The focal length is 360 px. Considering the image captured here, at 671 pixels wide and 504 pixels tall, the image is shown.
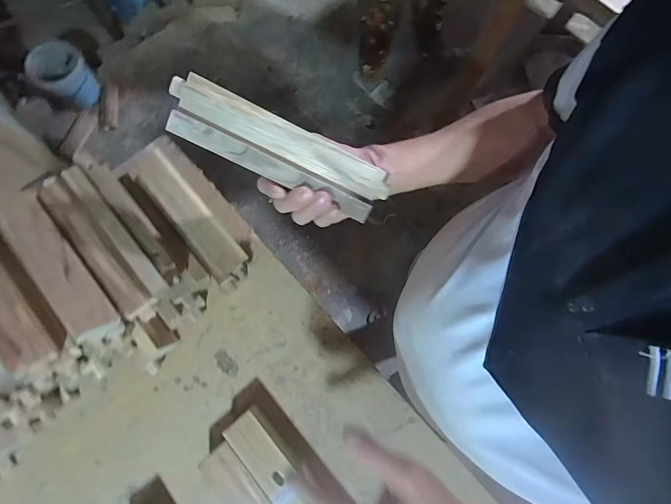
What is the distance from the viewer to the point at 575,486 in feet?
0.756

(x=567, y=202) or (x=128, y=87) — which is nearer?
(x=567, y=202)

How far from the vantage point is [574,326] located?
21.3 centimetres

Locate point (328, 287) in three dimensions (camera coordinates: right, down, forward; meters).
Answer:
(-0.026, 0.136, 1.377)

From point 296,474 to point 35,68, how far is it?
69.52 inches

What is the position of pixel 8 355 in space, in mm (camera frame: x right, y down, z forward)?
(-340, 107, 369)

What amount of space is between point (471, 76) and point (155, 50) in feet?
4.420

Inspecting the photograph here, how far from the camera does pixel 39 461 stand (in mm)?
469

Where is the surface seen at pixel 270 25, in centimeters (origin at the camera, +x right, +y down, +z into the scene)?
(-30.8, -106.9, 167.5)

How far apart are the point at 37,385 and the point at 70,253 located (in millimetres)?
162

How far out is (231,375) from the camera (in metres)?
0.521

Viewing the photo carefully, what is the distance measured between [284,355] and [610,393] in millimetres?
408

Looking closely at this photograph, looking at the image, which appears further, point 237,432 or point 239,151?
point 237,432

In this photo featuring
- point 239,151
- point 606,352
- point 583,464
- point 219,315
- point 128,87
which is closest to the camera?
point 606,352

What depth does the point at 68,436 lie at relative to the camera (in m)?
0.487

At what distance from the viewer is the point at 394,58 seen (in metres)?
1.529

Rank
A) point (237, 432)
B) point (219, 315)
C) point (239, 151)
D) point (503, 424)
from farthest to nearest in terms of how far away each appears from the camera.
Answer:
1. point (219, 315)
2. point (237, 432)
3. point (239, 151)
4. point (503, 424)

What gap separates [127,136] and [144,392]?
51.30 inches

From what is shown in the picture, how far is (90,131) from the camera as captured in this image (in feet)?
4.902

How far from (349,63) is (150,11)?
1032 millimetres

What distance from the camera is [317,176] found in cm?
37.5

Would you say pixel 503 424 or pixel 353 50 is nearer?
pixel 503 424

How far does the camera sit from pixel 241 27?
1.702 m
